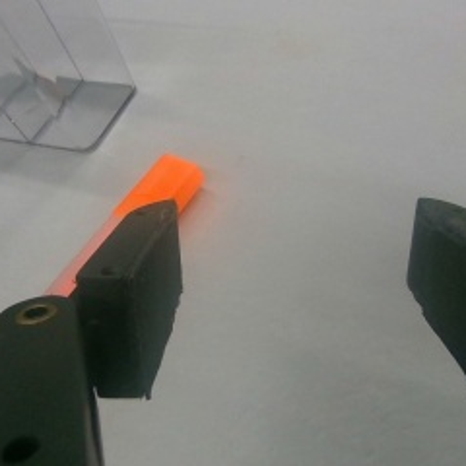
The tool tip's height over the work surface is 2.2 inches.
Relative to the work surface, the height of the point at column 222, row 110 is 0.0 inches.
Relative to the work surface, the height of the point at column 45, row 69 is 2.0 inches.
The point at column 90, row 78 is 1.2 inches above the work surface.
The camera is 6.0 inches above the work surface.
